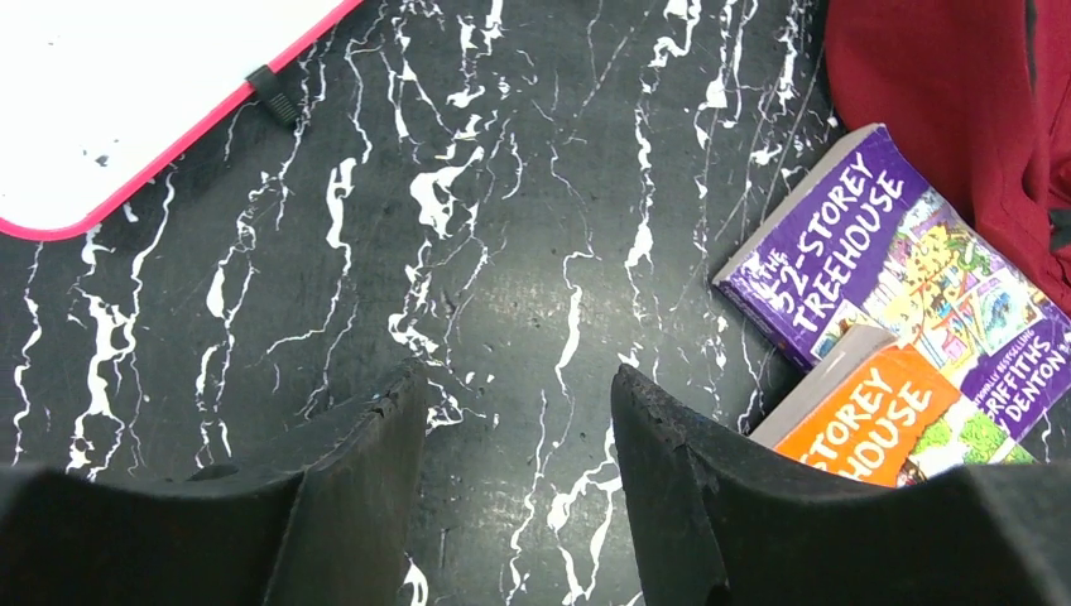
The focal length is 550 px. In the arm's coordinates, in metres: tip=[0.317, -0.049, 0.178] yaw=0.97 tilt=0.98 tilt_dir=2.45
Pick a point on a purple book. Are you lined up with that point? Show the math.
Purple book: pixel (864, 253)
Spot straight below the gripper: (484, 367)
Error right in the picture ~ 0.222 m
Error up in the picture ~ 0.067 m
Picture right, in the arm's axes = (cos(yaw), sin(yaw)) = (cos(0.97), sin(0.97)) = (0.565, 0.825)
Picture up, in the arm's axes = (-sin(yaw), cos(yaw)) = (-0.825, 0.565)
Move = error right * picture right + error up * picture up = 0.222 * (0.565, 0.825) + 0.067 * (-0.825, 0.565) = (0.070, 0.221) m
Goal = tip + move = (0.317, -0.049) + (0.070, 0.221) = (0.387, 0.172) m
Length of the move = sqrt(0.070**2 + 0.221**2) = 0.232 m
Lined up (within 0.02 m)? 0.232 >= 0.02, so no
